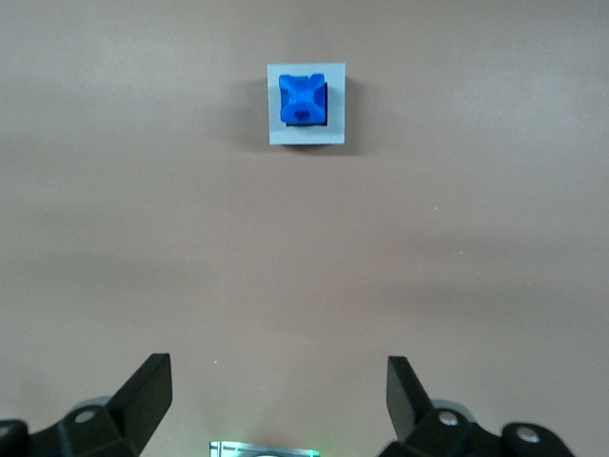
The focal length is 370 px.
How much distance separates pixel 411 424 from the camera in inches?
4.38

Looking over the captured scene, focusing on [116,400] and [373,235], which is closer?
[116,400]

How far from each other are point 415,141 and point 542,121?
0.582 ft

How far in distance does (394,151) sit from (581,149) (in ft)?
0.866

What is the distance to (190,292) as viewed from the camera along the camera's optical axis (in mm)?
581

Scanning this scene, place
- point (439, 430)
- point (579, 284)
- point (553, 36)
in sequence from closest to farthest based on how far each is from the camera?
point (439, 430)
point (553, 36)
point (579, 284)

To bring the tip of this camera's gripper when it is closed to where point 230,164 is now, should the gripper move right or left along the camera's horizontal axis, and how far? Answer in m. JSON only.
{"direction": "left", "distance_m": 0.103}

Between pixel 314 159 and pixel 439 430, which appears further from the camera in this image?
pixel 314 159

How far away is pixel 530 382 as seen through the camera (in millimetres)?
606

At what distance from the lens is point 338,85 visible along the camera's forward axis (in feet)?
1.398

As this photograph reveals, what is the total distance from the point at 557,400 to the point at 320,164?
1.844 feet

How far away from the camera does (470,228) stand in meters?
0.544

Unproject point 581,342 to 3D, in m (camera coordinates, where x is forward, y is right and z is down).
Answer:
(0.585, 0.440, 0.183)

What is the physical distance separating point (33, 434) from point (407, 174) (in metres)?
0.500

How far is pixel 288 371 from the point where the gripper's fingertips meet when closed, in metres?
0.494

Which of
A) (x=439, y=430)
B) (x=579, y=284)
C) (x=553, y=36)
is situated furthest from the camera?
(x=579, y=284)

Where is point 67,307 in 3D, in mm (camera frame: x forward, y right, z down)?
(592, -394, 127)

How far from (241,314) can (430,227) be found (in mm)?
325

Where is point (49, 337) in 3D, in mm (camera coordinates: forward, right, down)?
(607, -434, 181)

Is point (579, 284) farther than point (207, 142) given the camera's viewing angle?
Yes

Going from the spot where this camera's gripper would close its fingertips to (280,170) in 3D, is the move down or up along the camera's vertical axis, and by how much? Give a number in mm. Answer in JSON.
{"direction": "up", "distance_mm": 137}

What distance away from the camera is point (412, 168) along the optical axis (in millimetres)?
524

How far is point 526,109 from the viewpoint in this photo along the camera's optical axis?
19.72 inches

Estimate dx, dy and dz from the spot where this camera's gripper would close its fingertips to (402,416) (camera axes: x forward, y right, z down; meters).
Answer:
(-0.034, 0.041, 0.009)

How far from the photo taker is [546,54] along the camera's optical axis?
0.484 m

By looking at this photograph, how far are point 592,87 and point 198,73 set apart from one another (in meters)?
0.536

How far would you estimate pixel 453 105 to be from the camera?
502mm
